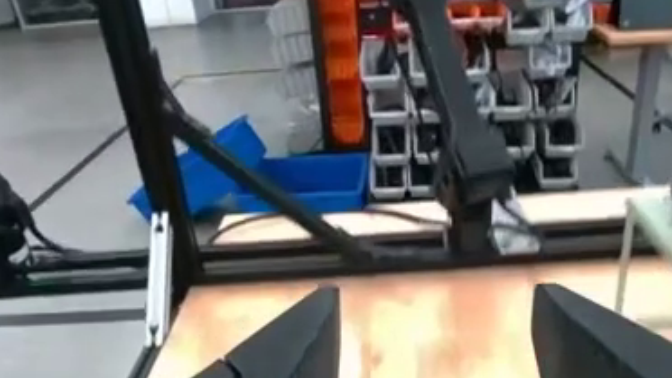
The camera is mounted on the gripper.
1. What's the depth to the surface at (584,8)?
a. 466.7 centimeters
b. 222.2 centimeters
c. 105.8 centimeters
b
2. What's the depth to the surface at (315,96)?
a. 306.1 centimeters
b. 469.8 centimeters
a
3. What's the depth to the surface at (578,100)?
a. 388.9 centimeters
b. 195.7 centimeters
a
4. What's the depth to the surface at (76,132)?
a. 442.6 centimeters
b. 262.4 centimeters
a
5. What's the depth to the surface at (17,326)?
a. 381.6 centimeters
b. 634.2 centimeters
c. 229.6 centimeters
c
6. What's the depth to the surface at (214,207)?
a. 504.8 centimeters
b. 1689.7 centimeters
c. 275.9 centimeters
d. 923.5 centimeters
c
